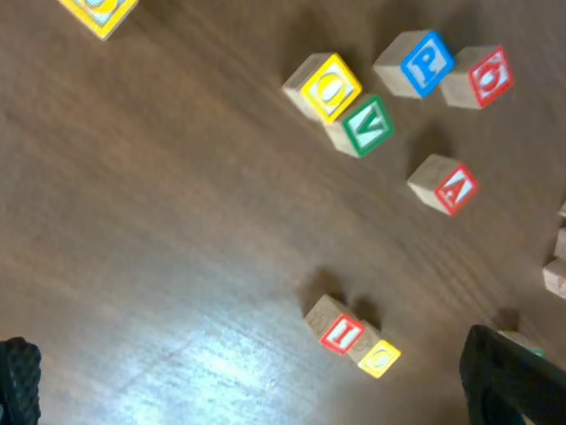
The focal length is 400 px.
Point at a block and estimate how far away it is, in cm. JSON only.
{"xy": [415, 63], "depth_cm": 25.0}
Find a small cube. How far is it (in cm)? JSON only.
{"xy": [320, 88], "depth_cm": 24.0}
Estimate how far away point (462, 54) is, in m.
0.28
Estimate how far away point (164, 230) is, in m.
0.28
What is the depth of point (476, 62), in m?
0.27
